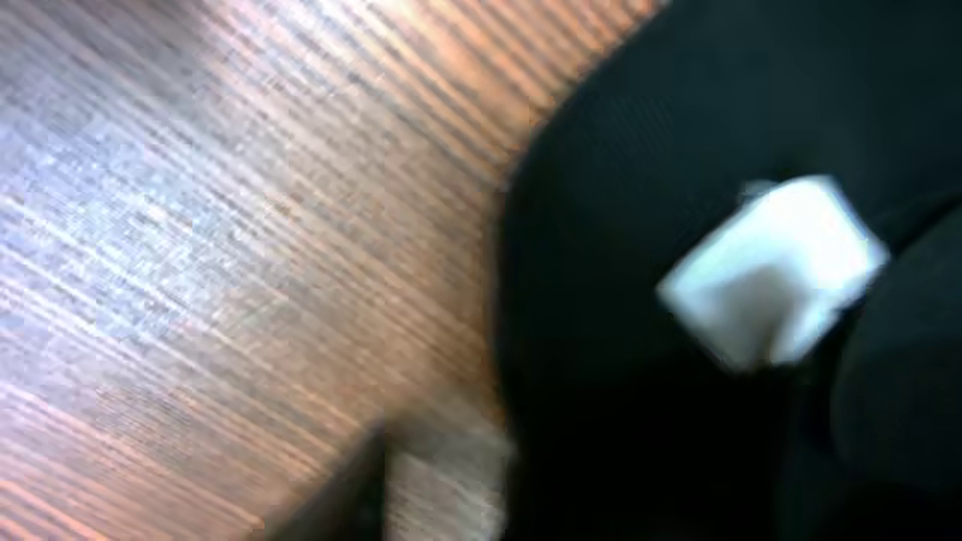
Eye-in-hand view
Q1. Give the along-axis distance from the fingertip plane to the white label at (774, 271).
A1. 0.007 m or so.

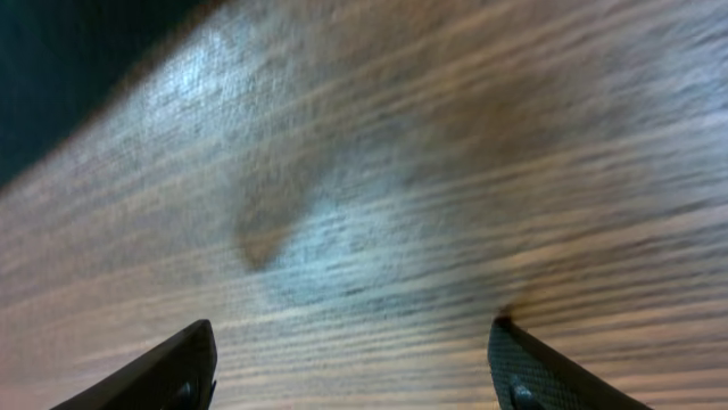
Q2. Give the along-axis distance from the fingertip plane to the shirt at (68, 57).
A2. 0.006 m or so.

